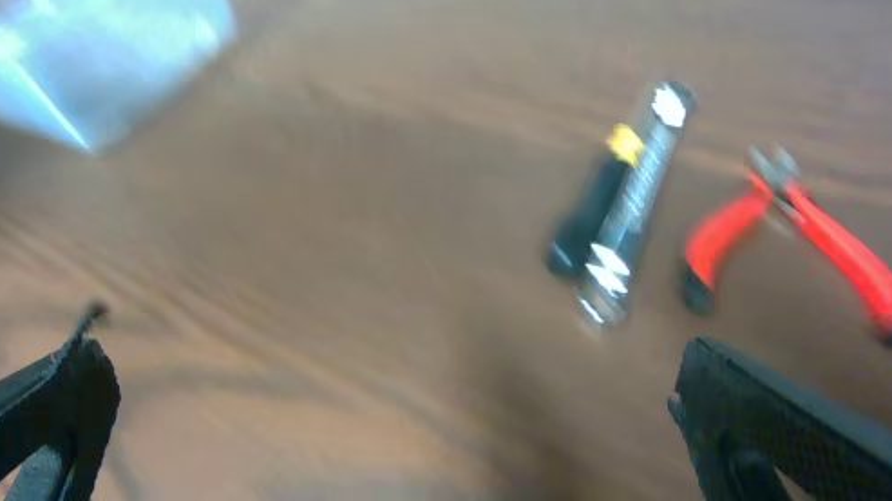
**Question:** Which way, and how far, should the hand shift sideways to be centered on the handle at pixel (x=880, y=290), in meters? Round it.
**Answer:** Right by 0.20 m

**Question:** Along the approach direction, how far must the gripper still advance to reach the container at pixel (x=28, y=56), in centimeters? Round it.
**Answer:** Approximately 26 cm

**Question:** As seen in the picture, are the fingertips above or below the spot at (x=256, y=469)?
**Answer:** Above

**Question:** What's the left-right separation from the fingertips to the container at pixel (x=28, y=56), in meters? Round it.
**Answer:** Left by 0.21 m

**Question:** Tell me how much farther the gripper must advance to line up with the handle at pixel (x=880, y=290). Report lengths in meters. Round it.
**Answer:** Approximately 0.12 m

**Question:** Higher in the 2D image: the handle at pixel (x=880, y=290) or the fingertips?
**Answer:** The handle at pixel (x=880, y=290)

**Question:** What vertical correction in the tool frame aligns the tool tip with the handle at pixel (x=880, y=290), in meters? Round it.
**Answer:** Down by 0.07 m

